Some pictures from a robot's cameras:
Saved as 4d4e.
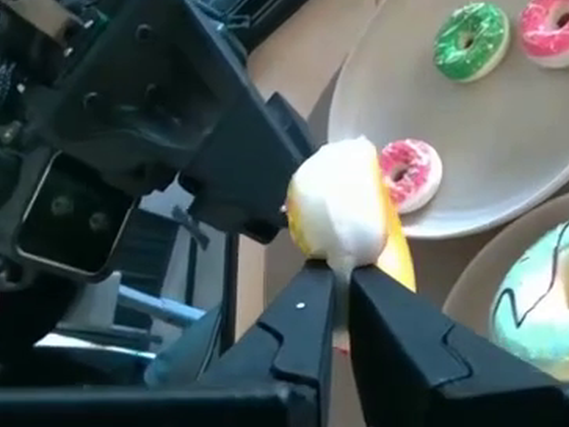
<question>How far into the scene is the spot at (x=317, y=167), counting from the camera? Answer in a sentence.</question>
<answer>I'd say 4.7 inches.</answer>
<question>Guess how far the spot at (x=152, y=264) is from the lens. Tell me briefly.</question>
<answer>Somewhere near 92.7 inches.</answer>
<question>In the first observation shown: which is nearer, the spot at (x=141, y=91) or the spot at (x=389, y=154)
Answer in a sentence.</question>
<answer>The nearer one is the spot at (x=141, y=91).</answer>
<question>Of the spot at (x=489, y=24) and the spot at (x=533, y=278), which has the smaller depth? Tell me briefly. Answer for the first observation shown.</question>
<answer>Closer: the spot at (x=533, y=278)</answer>
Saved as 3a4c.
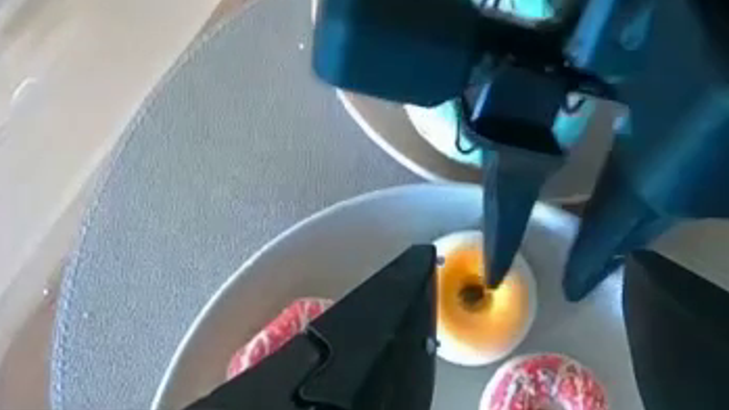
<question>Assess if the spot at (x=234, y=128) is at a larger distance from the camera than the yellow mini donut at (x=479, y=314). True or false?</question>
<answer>true</answer>
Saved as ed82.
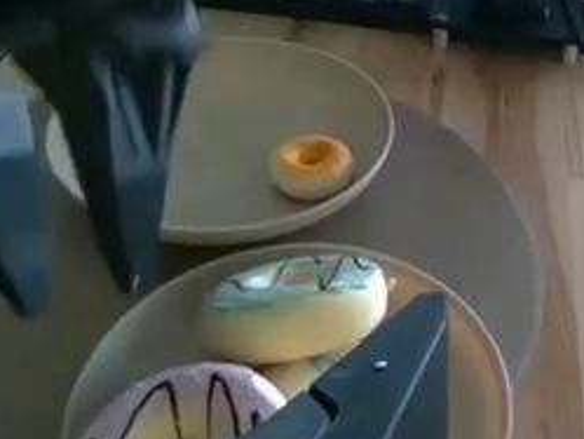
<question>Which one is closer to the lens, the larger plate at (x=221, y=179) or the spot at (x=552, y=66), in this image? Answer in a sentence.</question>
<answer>The larger plate at (x=221, y=179) sits closer.</answer>
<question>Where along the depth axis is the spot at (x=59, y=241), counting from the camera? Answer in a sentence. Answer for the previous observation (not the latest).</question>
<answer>I'd estimate 11.4 inches.</answer>
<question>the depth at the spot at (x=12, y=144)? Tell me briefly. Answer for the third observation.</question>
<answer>Somewhere near 10.8 inches.</answer>
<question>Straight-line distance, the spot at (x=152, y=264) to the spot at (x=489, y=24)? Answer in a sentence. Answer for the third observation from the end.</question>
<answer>That's roughly 87.0 inches.</answer>
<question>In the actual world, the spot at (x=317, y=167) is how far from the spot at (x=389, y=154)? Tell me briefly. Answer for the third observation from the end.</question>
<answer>Roughly 8.6 inches.</answer>
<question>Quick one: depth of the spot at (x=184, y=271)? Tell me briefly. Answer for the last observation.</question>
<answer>Maybe 16.9 inches.</answer>
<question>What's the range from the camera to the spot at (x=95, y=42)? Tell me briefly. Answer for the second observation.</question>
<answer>Roughly 12.4 inches.</answer>
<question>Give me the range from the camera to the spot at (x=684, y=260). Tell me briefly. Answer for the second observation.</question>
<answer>Roughly 11.0 inches from the viewpoint.</answer>
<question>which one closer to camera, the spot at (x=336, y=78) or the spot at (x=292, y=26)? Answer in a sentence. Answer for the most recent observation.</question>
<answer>The spot at (x=336, y=78) is the nearer one.</answer>
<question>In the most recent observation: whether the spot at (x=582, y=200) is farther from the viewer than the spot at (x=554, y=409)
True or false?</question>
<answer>true</answer>
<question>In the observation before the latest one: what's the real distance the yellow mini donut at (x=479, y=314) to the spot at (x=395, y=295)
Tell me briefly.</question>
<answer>Straight line: 6.8 inches.</answer>
